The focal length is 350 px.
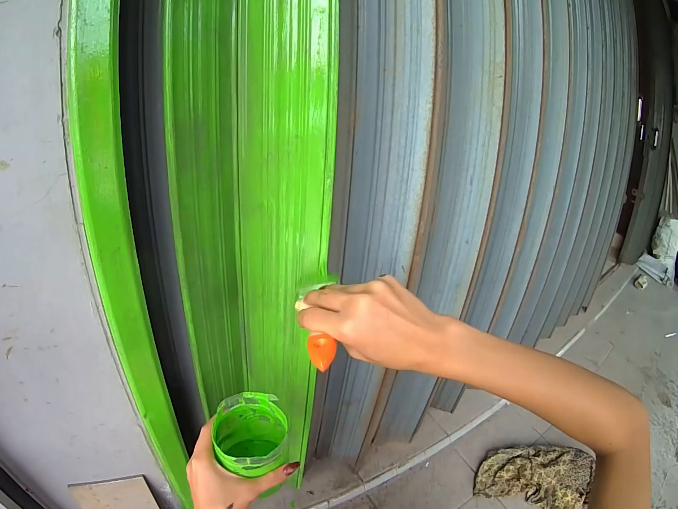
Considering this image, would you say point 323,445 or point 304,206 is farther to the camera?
point 323,445

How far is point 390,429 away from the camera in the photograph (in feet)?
2.603

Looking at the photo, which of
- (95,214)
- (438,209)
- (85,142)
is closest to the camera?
(85,142)

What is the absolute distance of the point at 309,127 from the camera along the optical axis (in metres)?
0.351

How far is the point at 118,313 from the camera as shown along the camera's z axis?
259 millimetres

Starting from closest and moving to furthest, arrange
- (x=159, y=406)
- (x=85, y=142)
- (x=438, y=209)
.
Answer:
1. (x=85, y=142)
2. (x=159, y=406)
3. (x=438, y=209)

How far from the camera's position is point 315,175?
371 millimetres

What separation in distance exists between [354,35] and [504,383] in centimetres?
41.9

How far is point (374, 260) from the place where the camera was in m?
0.513

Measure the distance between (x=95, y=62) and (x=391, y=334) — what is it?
0.981 feet

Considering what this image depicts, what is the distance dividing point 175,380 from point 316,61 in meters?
0.424

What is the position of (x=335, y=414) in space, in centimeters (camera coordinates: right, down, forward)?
(0.1, 32.6, 66.2)

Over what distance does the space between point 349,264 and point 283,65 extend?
0.984ft

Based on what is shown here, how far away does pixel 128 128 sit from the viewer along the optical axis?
26.9 centimetres

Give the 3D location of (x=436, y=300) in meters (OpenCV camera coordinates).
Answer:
(0.184, 0.083, 0.632)

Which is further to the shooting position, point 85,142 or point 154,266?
point 154,266

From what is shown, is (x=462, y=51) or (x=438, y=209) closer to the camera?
(x=462, y=51)

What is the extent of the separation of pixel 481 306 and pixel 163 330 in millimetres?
651

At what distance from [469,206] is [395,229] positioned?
165mm

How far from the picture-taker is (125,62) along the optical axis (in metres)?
0.244

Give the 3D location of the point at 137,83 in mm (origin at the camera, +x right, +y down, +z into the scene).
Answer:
(-177, -161, 251)

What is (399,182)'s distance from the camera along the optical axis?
0.458 m

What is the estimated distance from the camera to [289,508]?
0.613 metres
